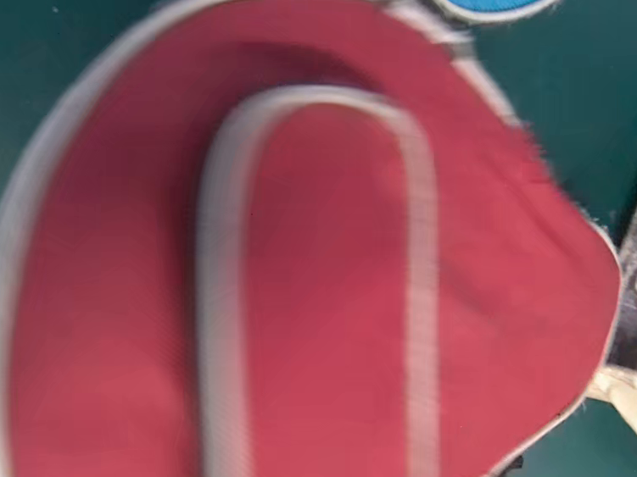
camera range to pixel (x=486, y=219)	209 millimeters
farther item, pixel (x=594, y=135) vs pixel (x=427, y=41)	pixel (x=594, y=135)
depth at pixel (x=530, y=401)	226 millimeters
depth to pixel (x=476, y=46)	252 millimeters
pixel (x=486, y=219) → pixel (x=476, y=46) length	83 millimeters
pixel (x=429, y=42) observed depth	203 millimeters
